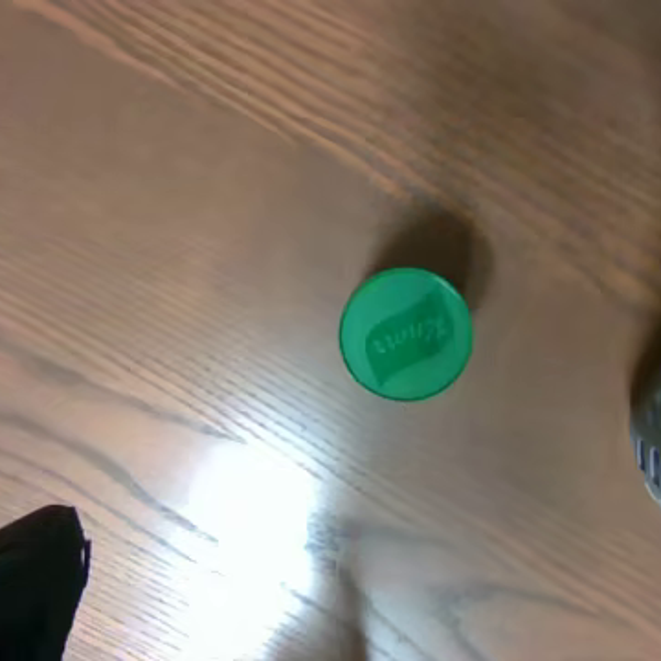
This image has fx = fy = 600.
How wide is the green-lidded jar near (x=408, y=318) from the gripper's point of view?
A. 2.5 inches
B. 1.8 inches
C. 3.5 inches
A
